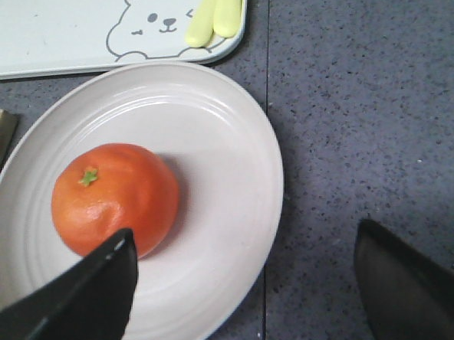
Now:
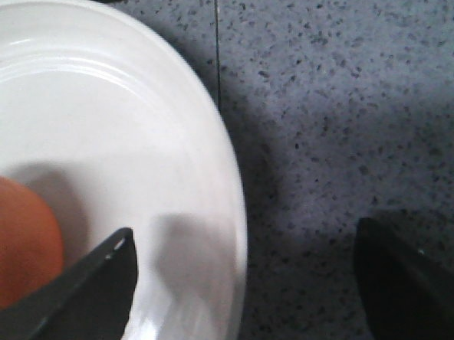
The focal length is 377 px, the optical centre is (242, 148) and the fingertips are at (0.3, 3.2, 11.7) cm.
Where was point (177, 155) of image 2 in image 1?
[242, 152]
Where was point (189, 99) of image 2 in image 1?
[255, 119]
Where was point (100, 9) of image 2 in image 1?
[209, 71]
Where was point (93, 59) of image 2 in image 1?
[196, 97]
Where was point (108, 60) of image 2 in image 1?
[205, 98]
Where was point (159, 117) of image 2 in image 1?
[233, 130]
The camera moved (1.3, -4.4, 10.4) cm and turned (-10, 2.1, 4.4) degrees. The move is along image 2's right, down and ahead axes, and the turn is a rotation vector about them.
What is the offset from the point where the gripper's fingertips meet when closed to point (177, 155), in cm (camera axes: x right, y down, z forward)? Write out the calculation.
In image 1: (242, 152)
Lens distortion: small
Without the rotation = (242, 152) rotated by (10, -2.1, -4.4) degrees = (226, 86)
Disparity in y = 86 - 155 = -69 px
Pixels from centre = 86 - 148 = -62 px
Depth = (focal length * move down - pixels from centre * move ahead) / disparity = (377 * (-4.4) - (-62) * 10.4) / (-69) = (-1658.8 - (-644.8)) / (-69) = -1014 / (-69) = 14.7 cm
Right of the camera = (x - centre x) * depth / focal length = (177 - 242) * 14.7 / 377 = -2.5 cm
Down from the camera = (y - centre y) * depth / focal length = (155 - 148) * 14.7 / 377 = 0.3 cm
From the fingertips = (right, down, depth) - fingertips = (-2.5, 0.3, 14.7) - (0.3, 3.2, 11.7) = (-2.8, -2.9, 3.0) cm
If I closed now, would that point be between the fingertips? no
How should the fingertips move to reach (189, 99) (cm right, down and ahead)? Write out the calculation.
In image 1: (255, 119)
Lens distortion: small
Without the rotation = (255, 119) rotated by (10, -2.1, -4.4) degrees = (236, 51)
Disparity in y = 51 - 99 = -48 px
Pixels from centre = 51 - 148 = -97 px
Depth = (focal length * move down - pixels from centre * move ahead) / disparity = (377 * (-4.4) - (-97) * 10.4) / (-48) = (-1658.8 - (-1008.8)) / (-48) = -650 / (-48) = 13.5 cm
Right of the camera = (x - centre x) * depth / focal length = (189 - 242) * 13.5 / 377 = -1.9 cm
Down from the camera = (y - centre y) * depth / focal length = (99 - 148) * 13.5 / 377 = -1.8 cm
From the fingertips = (right, down, depth) - fingertips = (-1.9, -1.8, 13.5) - (0.3, 3.2, 11.7) = (-2.2, -5.0, 1.8) cm
If I closed now, would that point be between the fingertips? no
